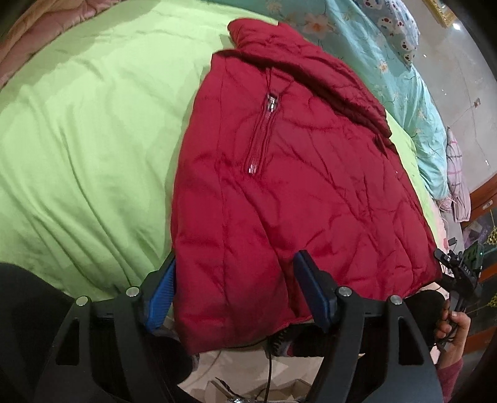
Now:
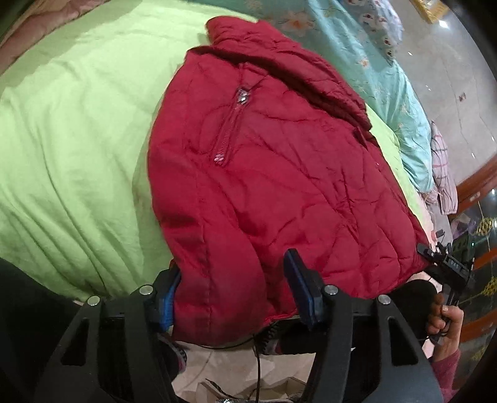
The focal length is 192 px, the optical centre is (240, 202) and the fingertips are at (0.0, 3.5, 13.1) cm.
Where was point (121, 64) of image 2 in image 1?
[147, 64]
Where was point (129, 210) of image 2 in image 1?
[163, 218]
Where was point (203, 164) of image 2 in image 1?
[237, 175]
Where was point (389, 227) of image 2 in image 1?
[405, 236]
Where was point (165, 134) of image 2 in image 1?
[199, 142]
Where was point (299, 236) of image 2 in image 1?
[325, 247]
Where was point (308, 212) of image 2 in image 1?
[335, 223]
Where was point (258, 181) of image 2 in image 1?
[289, 193]
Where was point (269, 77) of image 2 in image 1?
[295, 83]
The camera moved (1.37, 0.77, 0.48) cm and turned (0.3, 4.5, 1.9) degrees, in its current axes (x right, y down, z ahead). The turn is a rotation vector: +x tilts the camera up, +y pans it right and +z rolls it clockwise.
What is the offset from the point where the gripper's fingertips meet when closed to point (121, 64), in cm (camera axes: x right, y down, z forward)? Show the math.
Match in image 1: (147, 64)
Lens distortion: too large to triangulate
Depth ≈ 16.3 cm
Right of the camera ≈ -15.5 cm
Down from the camera ≈ -18.1 cm
Offset = (right, down, depth) - fingertips = (-15.5, -18.1, 16.3) - (0.0, 3.5, 13.1) = (-15.5, -21.6, 3.2) cm
Is that point where the fingertips would close? no
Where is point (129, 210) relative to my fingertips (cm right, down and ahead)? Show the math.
Match in image 1: (163, 218)
Lens distortion: too large to triangulate
Depth ≈ 12.0 cm
Right of the camera ≈ -7.9 cm
Down from the camera ≈ 0.6 cm
Offset = (right, down, depth) - fingertips = (-7.9, 0.6, 12.0) - (0.0, 3.5, 13.1) = (-7.9, -2.9, -1.1) cm
Is that point where the fingertips would close? no
